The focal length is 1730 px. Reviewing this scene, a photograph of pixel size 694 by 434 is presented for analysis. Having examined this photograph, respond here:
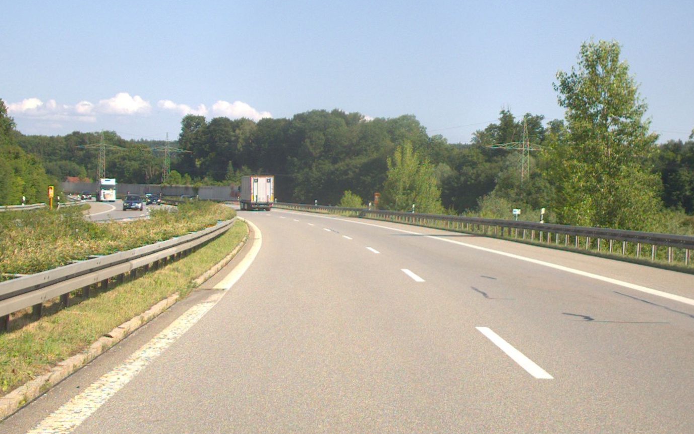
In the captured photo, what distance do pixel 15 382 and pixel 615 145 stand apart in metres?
60.9

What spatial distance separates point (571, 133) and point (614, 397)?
190 ft

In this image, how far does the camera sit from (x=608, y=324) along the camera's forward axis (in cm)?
2082

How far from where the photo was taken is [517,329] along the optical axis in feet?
64.8

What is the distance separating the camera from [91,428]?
36.9 feet

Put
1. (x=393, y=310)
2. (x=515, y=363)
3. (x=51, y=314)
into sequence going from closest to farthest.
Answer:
(x=515, y=363)
(x=51, y=314)
(x=393, y=310)

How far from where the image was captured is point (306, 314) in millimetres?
22184

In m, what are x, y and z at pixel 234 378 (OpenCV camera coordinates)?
(-0.94, 1.34, 14.36)

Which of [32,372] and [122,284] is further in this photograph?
[122,284]

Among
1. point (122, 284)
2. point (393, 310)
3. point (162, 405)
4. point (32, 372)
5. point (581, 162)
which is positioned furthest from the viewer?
point (581, 162)

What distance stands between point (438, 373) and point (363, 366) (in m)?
0.87

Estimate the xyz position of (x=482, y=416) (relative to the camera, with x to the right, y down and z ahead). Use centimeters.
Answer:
(94, 138, 1199)

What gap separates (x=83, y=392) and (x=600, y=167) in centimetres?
5827

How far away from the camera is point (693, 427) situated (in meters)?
11.5

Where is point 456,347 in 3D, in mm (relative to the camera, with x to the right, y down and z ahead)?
(1104, 1316, 17486)

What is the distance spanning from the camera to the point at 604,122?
6964cm

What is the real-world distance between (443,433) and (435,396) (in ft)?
6.63

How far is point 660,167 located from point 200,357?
5625 centimetres

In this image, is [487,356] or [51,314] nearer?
[487,356]

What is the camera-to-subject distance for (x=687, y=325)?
20.5 meters

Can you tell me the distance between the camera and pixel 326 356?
1645cm

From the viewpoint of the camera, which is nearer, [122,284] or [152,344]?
[152,344]

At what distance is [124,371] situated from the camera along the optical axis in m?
14.9
